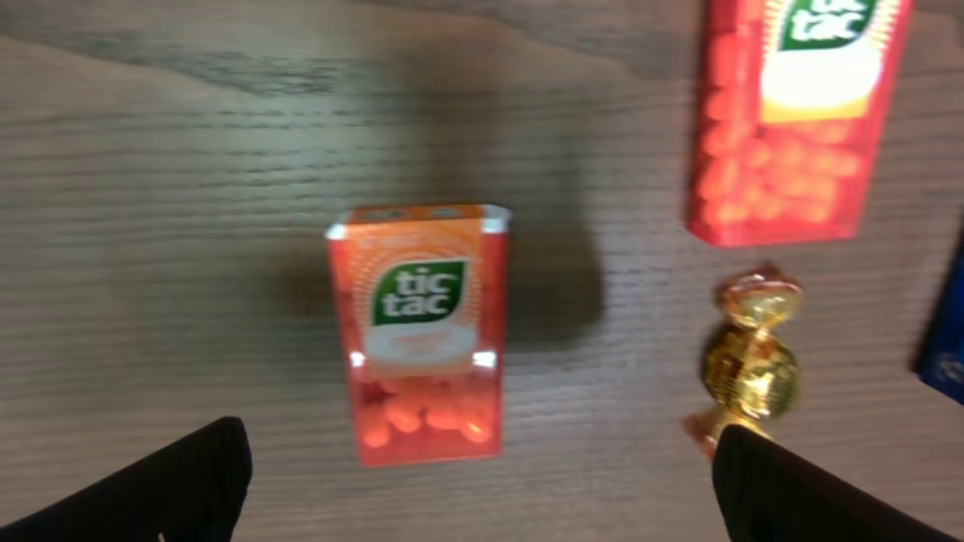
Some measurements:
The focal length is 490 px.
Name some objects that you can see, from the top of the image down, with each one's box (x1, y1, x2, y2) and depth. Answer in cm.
orange tic tac box: [690, 0, 913, 247], 10.2 cm
orange tic tac box: [327, 205, 511, 465], 10.9 cm
dark blue packet: [917, 244, 964, 403], 14.0 cm
gold wrapped candy: [699, 266, 803, 447], 13.0 cm

